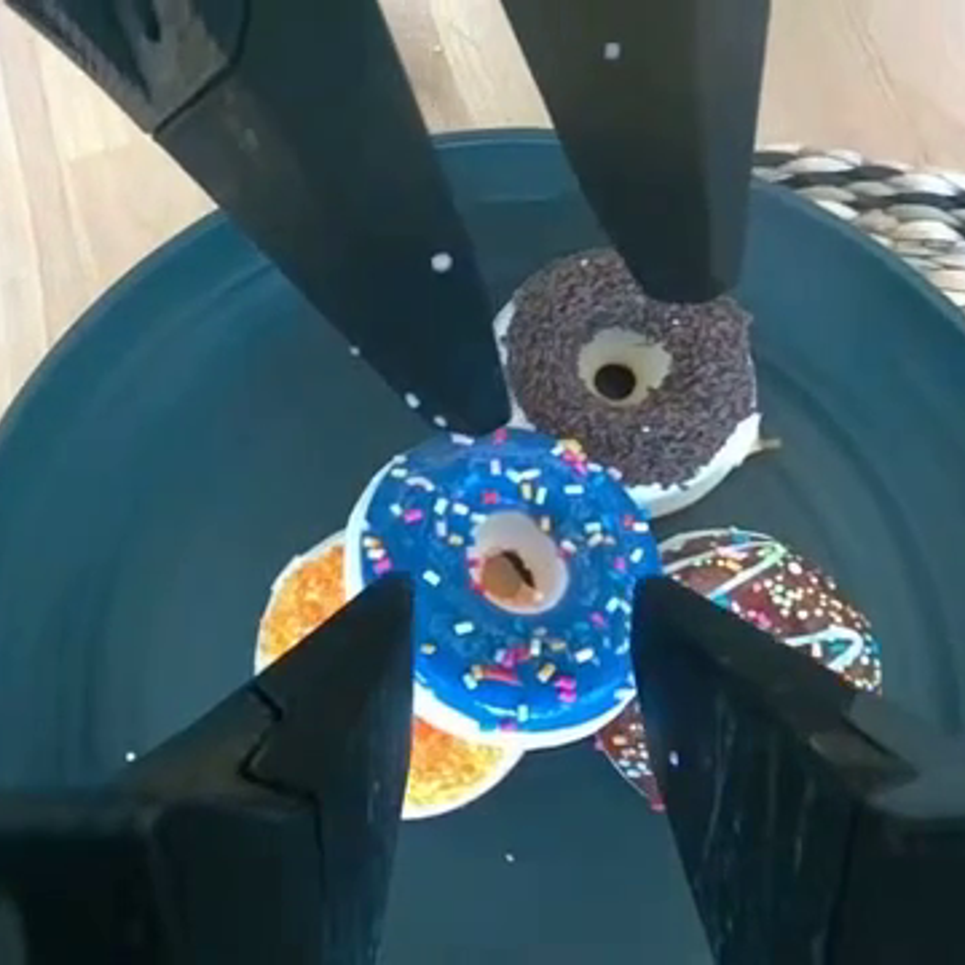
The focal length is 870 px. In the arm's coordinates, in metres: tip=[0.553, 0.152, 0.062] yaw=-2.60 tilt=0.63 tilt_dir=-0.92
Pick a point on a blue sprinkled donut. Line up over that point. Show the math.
Blue sprinkled donut: at (491, 513)
Going straight down, the gripper lands at: (534, 632)
Error right in the picture ≈ -0.006 m
Error up in the picture ≈ 0.017 m
Picture right, in the arm's axes = (cos(yaw), sin(yaw)) = (cos(-2.60), sin(-2.60)) = (-0.857, -0.516)
Picture up, in the arm's axes = (-sin(yaw), cos(yaw)) = (0.516, -0.857)
Move = error right × picture right + error up × picture up = -0.006 × (-0.857, -0.516) + 0.017 × (0.516, -0.857) = (0.014, -0.011) m
New position = tip + move = (0.553, 0.152) + (0.014, -0.011) = (0.567, 0.141) m
Length of the move = √(0.014² + (-0.011)²) = 0.018 m
Lined up to begin with (within 0.02 m)? 0.018 < 0.02, so yes
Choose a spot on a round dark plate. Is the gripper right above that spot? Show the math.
Round dark plate: at (199, 430)
Going straight down, the gripper lands at: (534, 632)
Error right in the picture ≈ -0.062 m
Error up in the picture ≈ 0.041 m
Picture right, in the arm's axes = (cos(yaw), sin(yaw)) = (cos(-2.60), sin(-2.60)) = (-0.857, -0.516)
Picture up, in the arm's axes = (-sin(yaw), cos(yaw)) = (0.516, -0.857)
Move = error right × picture right + error up × picture up = -0.062 × (-0.857, -0.516) + 0.041 × (0.516, -0.857) = (0.074, -0.003) m
New position = tip + move = (0.553, 0.152) + (0.074, -0.003) = (0.627, 0.149) m
Length of the move = √(0.074² + (-0.003)²) = 0.074 m
Lined up (within 0.02 m)? 0.074 ≥ 0.02, so no
